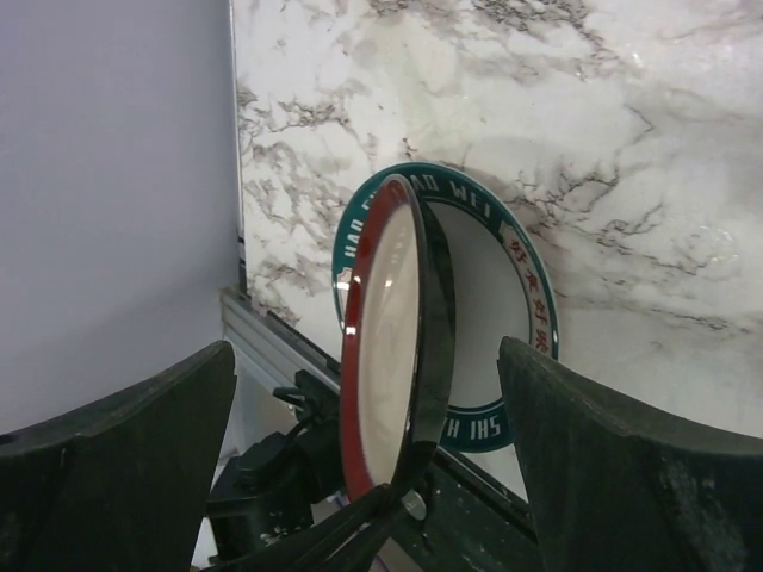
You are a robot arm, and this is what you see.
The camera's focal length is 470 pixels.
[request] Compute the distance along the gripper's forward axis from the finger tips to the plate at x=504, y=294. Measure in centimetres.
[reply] 9.0 cm ahead.
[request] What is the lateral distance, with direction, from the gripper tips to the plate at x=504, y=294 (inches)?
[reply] From here, 3.0 in to the right.
